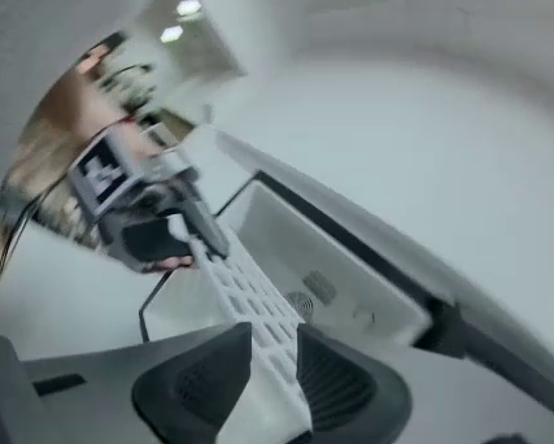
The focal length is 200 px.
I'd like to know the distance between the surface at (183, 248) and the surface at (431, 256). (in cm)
The surface at (431, 256) lies at a distance from the surface at (183, 248) of about 82.0 cm.
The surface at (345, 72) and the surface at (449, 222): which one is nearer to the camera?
Of the surface at (449, 222) and the surface at (345, 72), the one nearer the lens is the surface at (449, 222).
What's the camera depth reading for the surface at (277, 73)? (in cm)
In camera coordinates, the surface at (277, 73) has a depth of 193.8 cm.
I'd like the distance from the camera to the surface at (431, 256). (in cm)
Along the camera's viewing axis, the surface at (431, 256) is 62.9 cm out.
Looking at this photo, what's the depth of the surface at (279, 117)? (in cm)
Along the camera's viewing axis, the surface at (279, 117) is 143.8 cm out.
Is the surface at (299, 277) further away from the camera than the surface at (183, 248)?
yes
